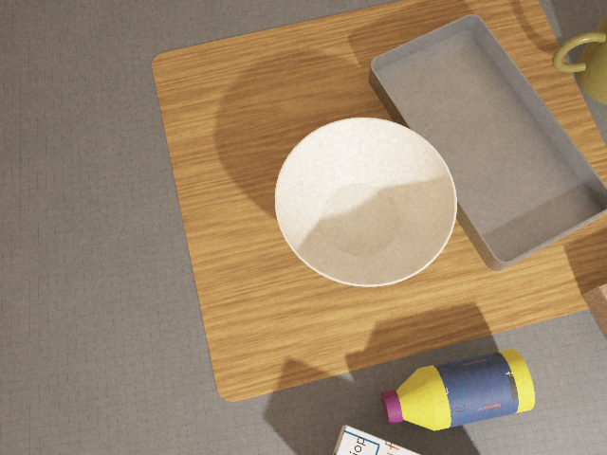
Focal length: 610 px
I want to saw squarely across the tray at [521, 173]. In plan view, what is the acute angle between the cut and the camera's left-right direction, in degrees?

26

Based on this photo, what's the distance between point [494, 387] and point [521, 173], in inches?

9.7

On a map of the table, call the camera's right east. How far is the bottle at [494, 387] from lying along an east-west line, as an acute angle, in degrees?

12

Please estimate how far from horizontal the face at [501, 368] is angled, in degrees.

25

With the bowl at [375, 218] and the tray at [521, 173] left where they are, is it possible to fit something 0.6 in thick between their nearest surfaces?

Yep.

